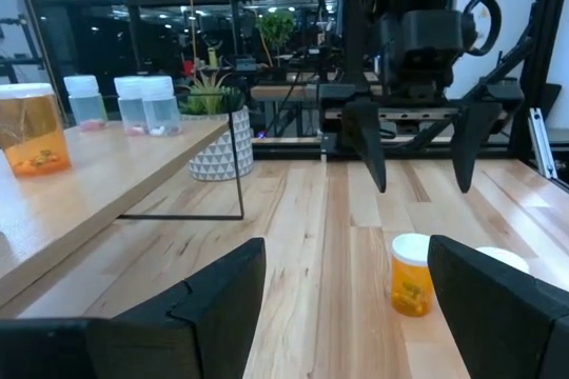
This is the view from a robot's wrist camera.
<question>False or true: from the camera, it is false that the white bottle at 160,105 is right of the white cap at 409,243?</question>
<answer>True.</answer>
<question>Would the claim 'the white bottle at 160,105 sits to the left of the white cap at 409,243 from the camera's view' be accurate?</question>
<answer>Yes.</answer>
<question>Using top-left origin pixel coordinates, which of the white cap at 409,243 or the white bottle at 160,105 has the minimum vertical coordinate?</question>
<answer>The white bottle.</answer>
<question>Reading the image line by line, starting at the top like a page of text, which of the white bottle at 160,105 or the white cap at 409,243 comes earlier?</question>
<answer>The white bottle.</answer>
